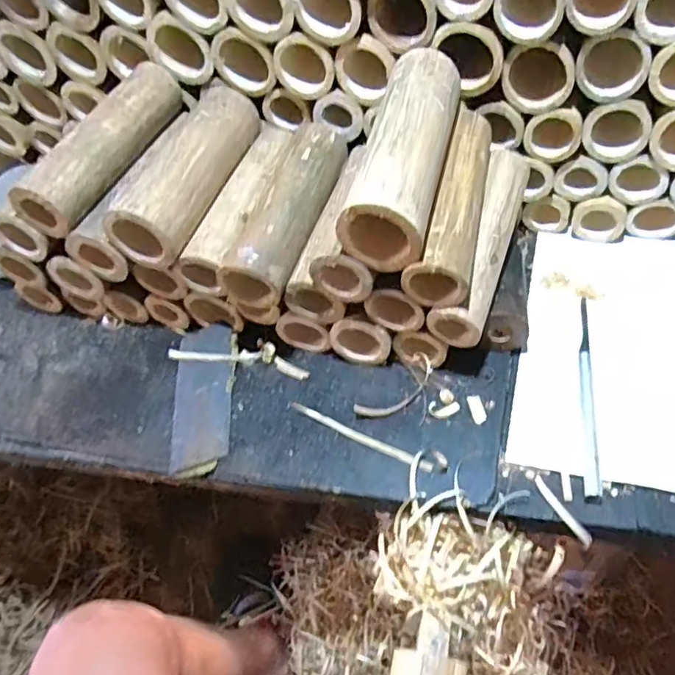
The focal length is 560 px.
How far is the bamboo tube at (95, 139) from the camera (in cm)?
47.3
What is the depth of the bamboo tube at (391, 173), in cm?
41.0
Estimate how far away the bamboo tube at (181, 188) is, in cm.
47.4
